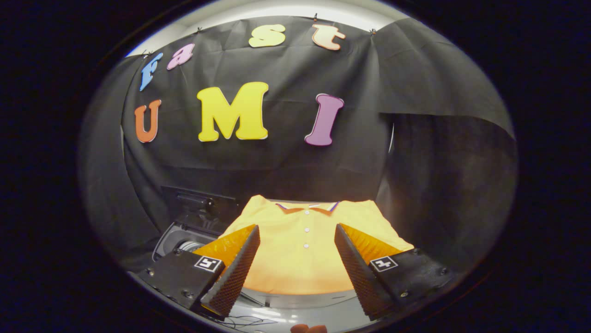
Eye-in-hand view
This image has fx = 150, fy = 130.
1. Is the point at (184, 231) more remote from the camera than pixel (359, 207)? Answer yes or no.
yes
2. What's the range from the camera to pixel (418, 199)? Round it.
About 44 cm.
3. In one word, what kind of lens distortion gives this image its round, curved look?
Fisheye
4. Give me the range from the camera to pixel (316, 95). Round it.
Roughly 61 cm from the viewpoint.
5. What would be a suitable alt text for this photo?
Gripper facing a shirt below colourful letters
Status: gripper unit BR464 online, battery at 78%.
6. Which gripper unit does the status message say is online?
The gripper unit online is BR464.
7. From where this photo was taken, how far away is the yellow polo shirt at (305, 250)? Round it.
Looks like 22 cm.
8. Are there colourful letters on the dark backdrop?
Yes, several colourful letters are on the dark backdrop.
